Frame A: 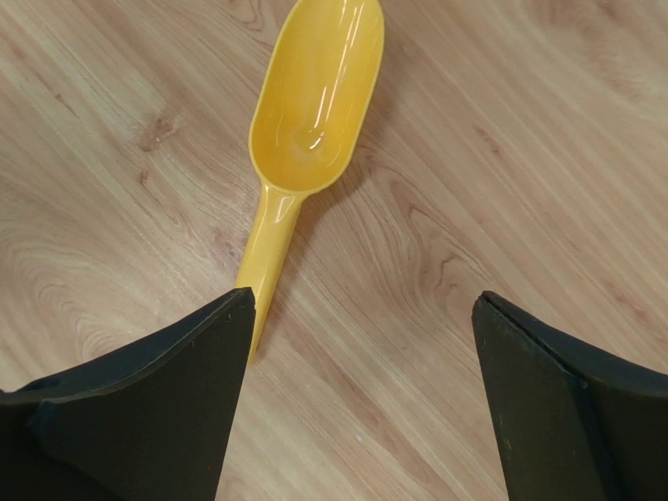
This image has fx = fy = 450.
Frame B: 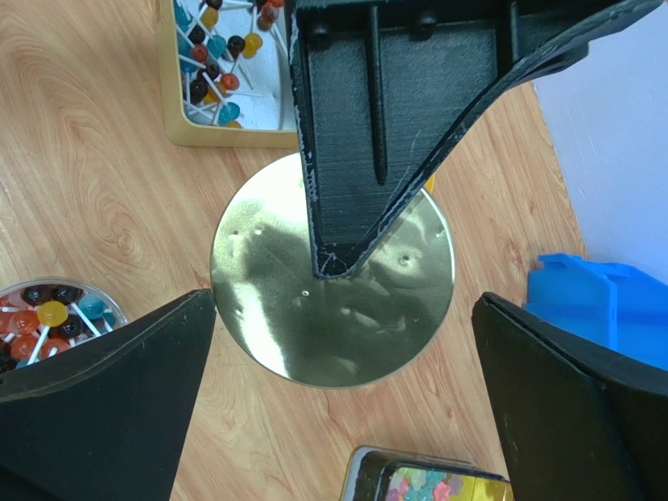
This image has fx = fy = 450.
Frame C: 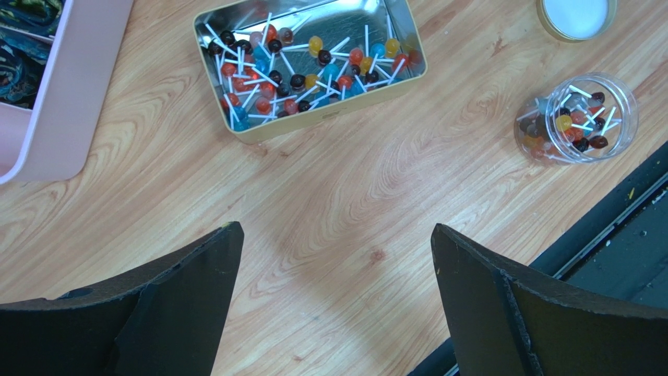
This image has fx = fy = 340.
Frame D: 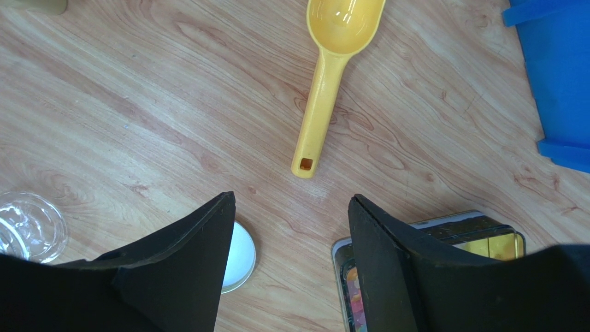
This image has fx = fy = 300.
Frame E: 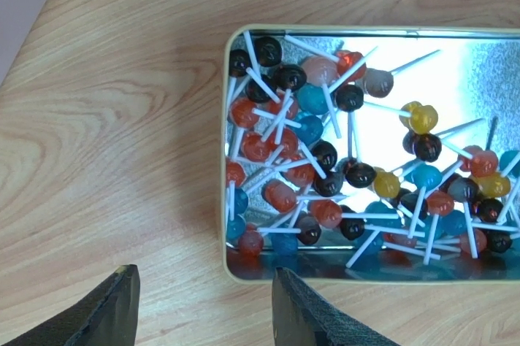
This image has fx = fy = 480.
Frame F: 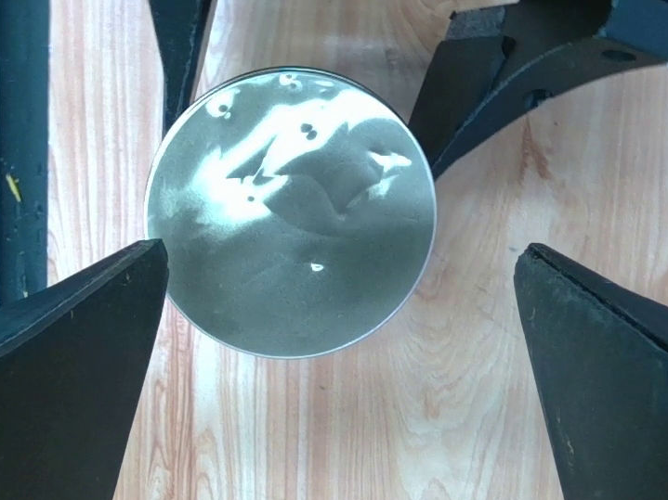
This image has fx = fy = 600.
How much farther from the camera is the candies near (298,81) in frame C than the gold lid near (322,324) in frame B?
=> 190 millimeters
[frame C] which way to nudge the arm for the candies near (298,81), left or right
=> left
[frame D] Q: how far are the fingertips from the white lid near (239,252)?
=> 182 millimeters
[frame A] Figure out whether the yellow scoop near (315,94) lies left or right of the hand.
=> left
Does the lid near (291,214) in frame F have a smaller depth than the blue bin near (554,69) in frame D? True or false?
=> true
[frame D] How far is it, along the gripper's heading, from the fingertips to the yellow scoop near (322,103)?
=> 120 millimeters
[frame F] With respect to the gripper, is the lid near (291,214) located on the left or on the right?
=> left
